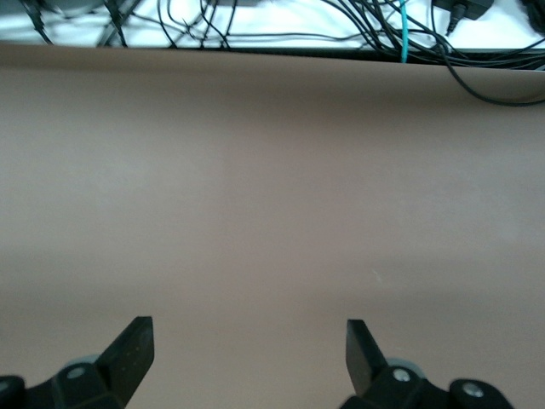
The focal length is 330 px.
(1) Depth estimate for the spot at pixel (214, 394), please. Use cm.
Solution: 53.2cm
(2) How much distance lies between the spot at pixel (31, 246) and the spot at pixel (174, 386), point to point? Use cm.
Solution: 32.6cm
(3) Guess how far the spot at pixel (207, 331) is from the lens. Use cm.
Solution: 53.4cm
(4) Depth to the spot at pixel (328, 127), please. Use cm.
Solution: 54.3cm
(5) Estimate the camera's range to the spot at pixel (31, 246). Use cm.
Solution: 53.4cm
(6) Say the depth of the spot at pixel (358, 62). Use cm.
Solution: 54.6cm
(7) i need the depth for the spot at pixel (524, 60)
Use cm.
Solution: 56.0cm
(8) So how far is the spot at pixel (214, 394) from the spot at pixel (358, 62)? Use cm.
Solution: 59.5cm
